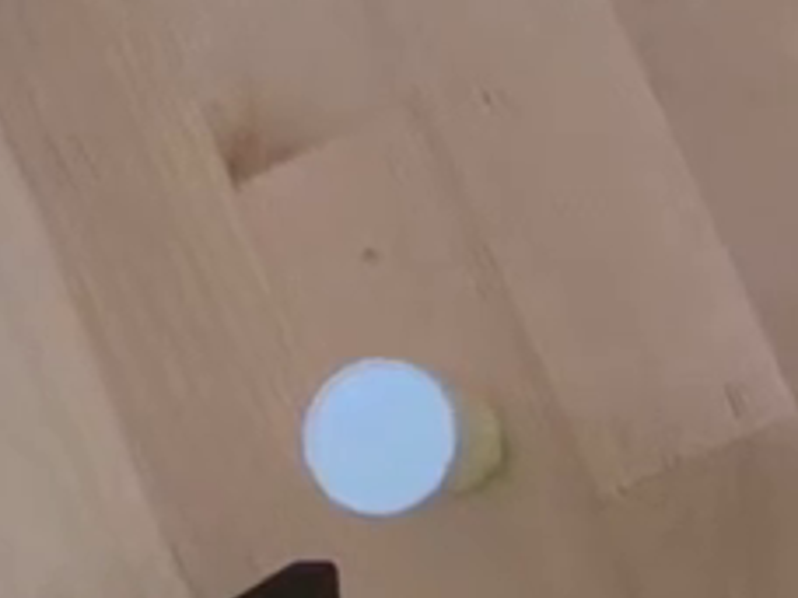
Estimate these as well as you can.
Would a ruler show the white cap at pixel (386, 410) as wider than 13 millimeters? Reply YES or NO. YES
